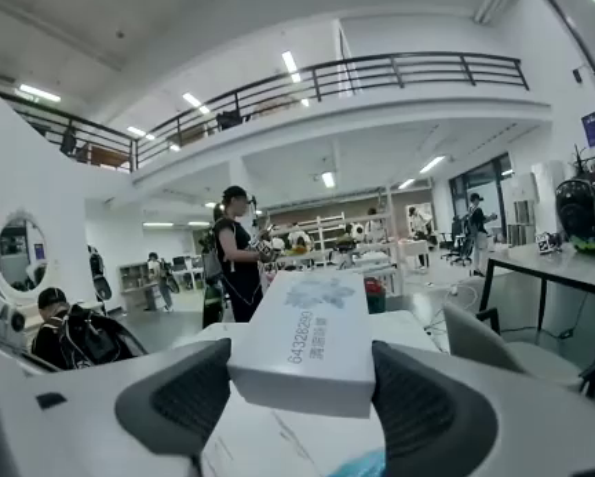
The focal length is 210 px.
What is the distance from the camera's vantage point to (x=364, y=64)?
2694 mm

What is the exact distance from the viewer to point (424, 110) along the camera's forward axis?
92.77 inches

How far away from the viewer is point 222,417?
0.270 metres

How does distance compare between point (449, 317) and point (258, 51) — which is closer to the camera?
point (449, 317)

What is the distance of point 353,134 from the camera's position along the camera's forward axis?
112.39 inches

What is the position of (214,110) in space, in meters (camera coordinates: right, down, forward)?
(-1.476, -2.261, 3.244)

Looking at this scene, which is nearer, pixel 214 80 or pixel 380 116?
pixel 380 116

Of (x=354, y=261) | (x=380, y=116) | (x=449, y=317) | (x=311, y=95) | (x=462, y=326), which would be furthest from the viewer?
(x=354, y=261)

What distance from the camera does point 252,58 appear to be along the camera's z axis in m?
4.075

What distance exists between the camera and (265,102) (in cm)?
313.0

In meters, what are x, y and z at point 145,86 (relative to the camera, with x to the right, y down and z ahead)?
(-3.455, -3.473, 3.526)

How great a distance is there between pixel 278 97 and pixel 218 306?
319.7cm

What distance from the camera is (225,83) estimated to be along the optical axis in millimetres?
4672

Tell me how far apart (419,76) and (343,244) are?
9.549 feet

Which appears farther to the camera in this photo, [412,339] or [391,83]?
[391,83]

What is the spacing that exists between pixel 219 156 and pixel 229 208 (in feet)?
6.238

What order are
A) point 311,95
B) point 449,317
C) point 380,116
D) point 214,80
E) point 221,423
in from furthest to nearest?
point 214,80, point 311,95, point 380,116, point 449,317, point 221,423

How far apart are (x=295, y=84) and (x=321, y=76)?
0.445 meters

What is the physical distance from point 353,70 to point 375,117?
1.008m

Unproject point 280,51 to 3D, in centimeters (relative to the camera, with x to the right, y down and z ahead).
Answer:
(-42.0, -440.4, 397.8)

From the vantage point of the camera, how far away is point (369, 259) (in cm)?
340.3

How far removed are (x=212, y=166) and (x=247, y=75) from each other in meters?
3.377

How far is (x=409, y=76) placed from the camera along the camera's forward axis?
253.2 centimetres
